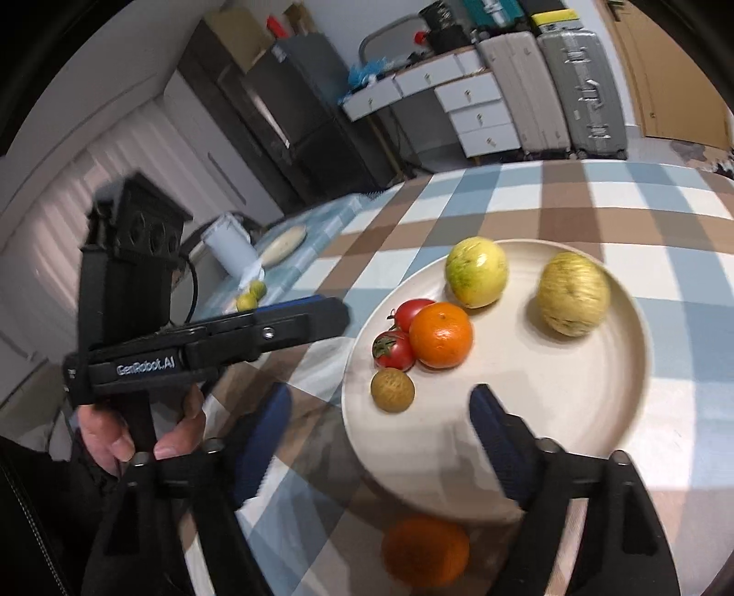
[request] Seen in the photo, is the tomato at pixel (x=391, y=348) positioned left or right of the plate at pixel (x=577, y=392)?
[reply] left
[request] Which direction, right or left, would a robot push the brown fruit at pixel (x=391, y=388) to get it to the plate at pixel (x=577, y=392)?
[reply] right
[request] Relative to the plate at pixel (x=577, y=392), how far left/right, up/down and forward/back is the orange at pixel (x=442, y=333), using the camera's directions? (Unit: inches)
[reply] 2.9 inches to the left, 1.3 inches up and 1.5 inches forward
